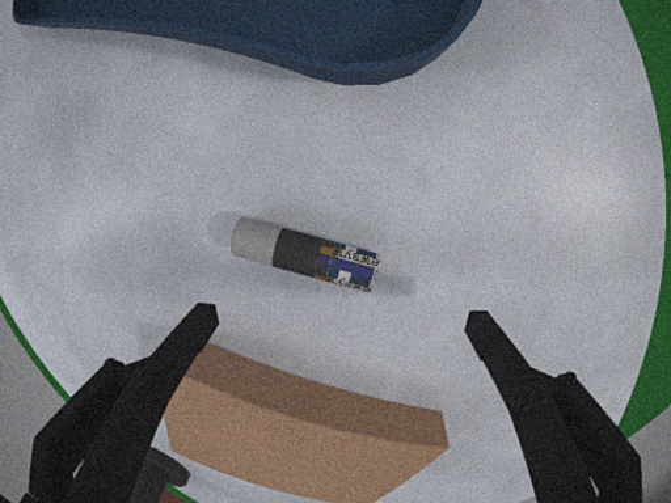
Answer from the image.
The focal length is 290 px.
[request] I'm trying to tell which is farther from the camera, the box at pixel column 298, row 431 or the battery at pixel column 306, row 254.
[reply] The box is the more distant one.
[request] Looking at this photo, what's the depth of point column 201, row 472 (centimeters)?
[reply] 27.2 cm or so.
